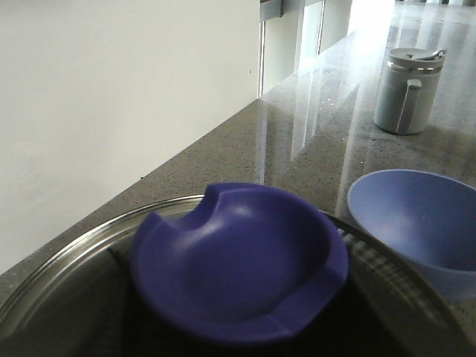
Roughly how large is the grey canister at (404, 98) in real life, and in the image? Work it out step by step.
Physical size ~ 14.4 cm
Endpoints: (396, 133), (417, 48)
Apparent size = sqrt((417 - 396)**2 + (133 - 48)**2) = 88 px
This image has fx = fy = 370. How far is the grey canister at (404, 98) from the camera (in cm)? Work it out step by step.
Depth = focal length * physical size / apparent size = 370 * 14.4 / 88 = 60.5 cm
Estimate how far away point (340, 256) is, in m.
0.09
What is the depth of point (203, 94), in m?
0.57
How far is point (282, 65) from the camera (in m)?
1.56
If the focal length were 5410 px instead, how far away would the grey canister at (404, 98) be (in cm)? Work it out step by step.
Depth = focal length * physical size / apparent size = 5410 * 14.4 / 88 = 885.3 cm
